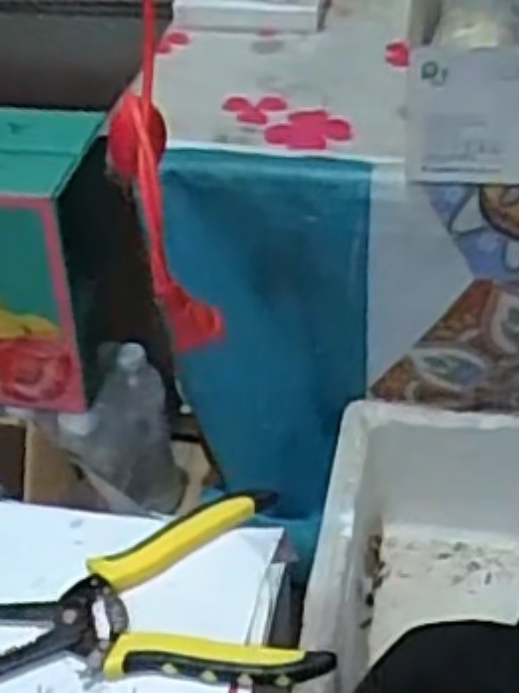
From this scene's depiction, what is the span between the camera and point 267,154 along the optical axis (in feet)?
2.756

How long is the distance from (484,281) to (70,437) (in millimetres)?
446

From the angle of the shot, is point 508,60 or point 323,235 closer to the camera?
point 508,60

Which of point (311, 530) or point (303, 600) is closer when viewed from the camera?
point (303, 600)

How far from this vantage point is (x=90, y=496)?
82.4cm

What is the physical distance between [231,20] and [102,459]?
0.430 meters

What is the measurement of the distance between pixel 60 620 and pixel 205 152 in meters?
0.432

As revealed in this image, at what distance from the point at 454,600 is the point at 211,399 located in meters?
0.284

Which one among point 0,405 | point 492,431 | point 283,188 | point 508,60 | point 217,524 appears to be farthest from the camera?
point 0,405

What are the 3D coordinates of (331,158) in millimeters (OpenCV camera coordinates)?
(52, -137, 848)

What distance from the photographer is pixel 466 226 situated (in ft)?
2.733

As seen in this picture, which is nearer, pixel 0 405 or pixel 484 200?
pixel 484 200

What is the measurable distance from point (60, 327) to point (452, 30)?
1.449 feet

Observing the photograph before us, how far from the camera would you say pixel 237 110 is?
0.887 m

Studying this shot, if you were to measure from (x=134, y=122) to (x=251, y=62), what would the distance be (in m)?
0.488

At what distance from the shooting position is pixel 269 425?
1.000 m

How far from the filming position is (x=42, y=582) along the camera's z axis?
1.811 feet

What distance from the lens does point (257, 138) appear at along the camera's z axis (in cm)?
85.9

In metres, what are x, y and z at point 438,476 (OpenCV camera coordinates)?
(0.155, 0.113, 0.968)

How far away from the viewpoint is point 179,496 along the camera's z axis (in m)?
1.212

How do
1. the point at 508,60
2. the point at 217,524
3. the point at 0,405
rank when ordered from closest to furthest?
the point at 217,524 → the point at 508,60 → the point at 0,405

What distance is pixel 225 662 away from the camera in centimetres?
49.5

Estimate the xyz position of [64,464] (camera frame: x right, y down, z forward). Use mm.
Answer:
(-142, 86, 804)
